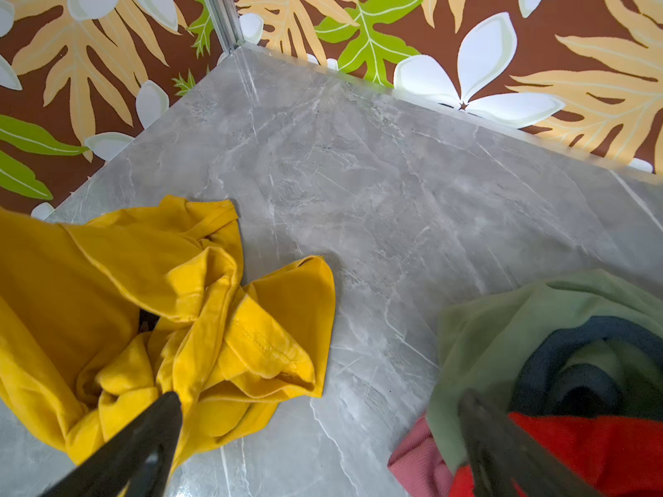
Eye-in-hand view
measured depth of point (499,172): 36 cm
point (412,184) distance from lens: 36 cm
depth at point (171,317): 19 cm
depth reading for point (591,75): 33 cm
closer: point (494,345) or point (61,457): point (494,345)
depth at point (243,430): 24 cm
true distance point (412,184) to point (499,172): 11 cm
